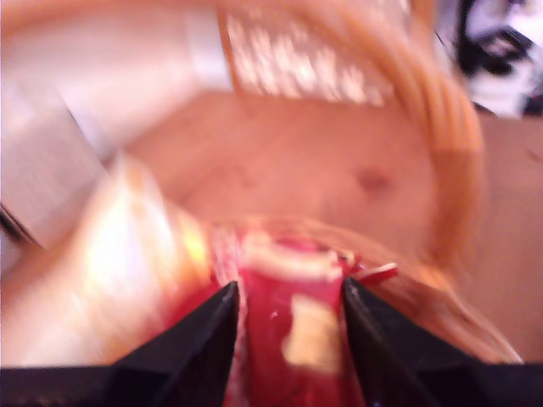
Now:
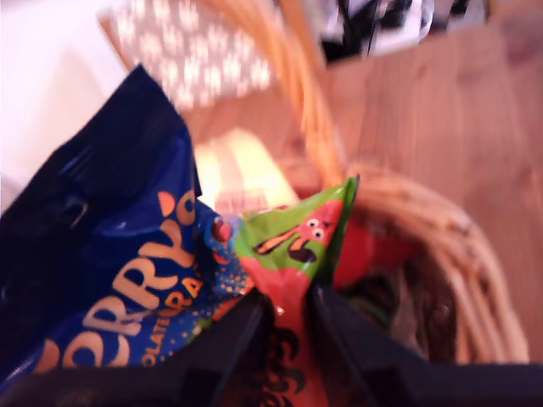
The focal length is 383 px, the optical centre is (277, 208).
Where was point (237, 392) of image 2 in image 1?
on the gripper
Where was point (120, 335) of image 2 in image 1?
out of view
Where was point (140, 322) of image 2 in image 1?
out of view
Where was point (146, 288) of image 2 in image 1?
out of view
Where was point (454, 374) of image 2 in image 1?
on the gripper
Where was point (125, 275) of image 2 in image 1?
out of view
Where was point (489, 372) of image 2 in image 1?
on the gripper
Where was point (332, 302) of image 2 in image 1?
on the gripper
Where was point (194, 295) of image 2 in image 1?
out of view
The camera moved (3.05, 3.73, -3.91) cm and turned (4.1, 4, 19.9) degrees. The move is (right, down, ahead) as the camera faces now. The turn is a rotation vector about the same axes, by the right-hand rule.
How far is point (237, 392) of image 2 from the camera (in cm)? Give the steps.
In image 1: it moves with the camera, so can't triangulate
Estimated depth ≈ 8.7 cm
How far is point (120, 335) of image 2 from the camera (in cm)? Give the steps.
In image 1: out of view, so can't triangulate
Estimated depth ≈ 11.0 cm
